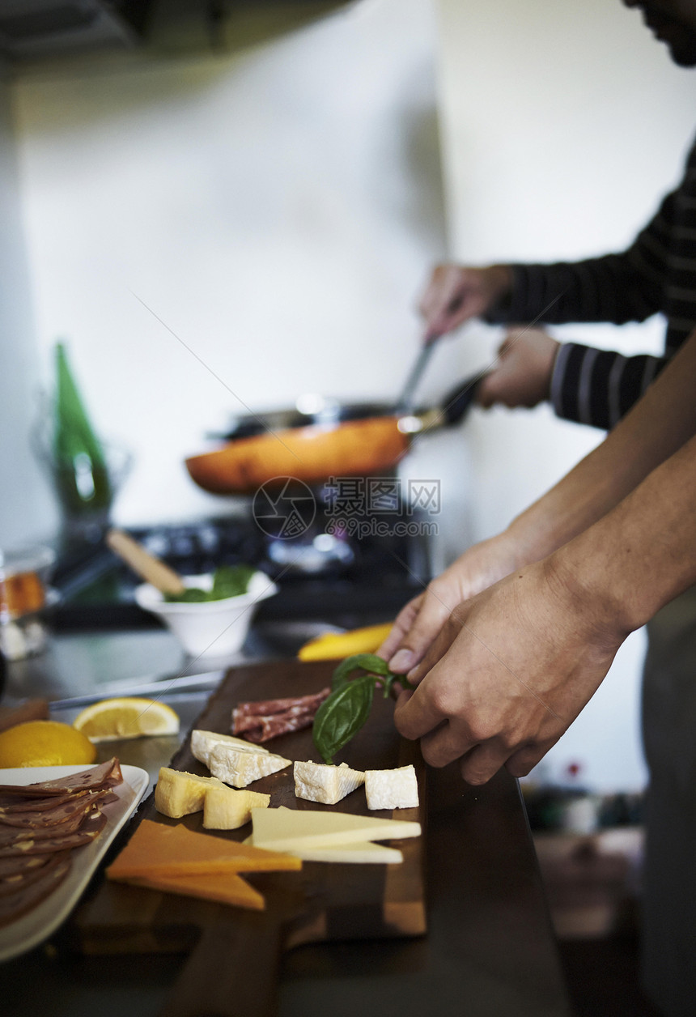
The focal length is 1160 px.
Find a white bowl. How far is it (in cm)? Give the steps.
Position in the image: (207, 614)
Edges: (139, 606), (277, 592)
Span in the image = √((277 − 139)² + (606 − 592)²) = 139 px
Actual span ≈ 13.5 cm
Depth = focal length × actual span / span in the image = 1160 × 13.5 / 139 = 112.7 cm
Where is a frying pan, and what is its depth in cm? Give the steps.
Position in the image: (324, 447)
Edges: (192, 479), (468, 408)
Span in the image = √((468 − 192)² + (479 − 408)²) = 285 px
Actual span ≈ 27.8 cm
Depth = focal length × actual span / span in the image = 1160 × 27.8 / 285 = 113.2 cm
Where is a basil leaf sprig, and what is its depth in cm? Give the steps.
Position in the image: (350, 701)
Edges: (317, 751), (380, 657)
Span in the image = √((380 − 317)² + (751 − 657)²) = 113 px
Actual span ≈ 7.9 cm
Depth = focal length × actual span / span in the image = 1160 × 7.9 / 113 = 81.1 cm
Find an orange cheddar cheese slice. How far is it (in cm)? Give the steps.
Position in the image: (190, 854)
Edges: (121, 853), (299, 861)
Span in the image = √((299 − 121)² + (861 − 853)²) = 178 px
Actual span ≈ 11.0 cm
Depth = focal length × actual span / span in the image = 1160 × 11.0 / 178 = 71.7 cm
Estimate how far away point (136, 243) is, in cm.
168.2
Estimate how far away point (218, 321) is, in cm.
168.8
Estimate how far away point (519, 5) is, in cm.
139.2
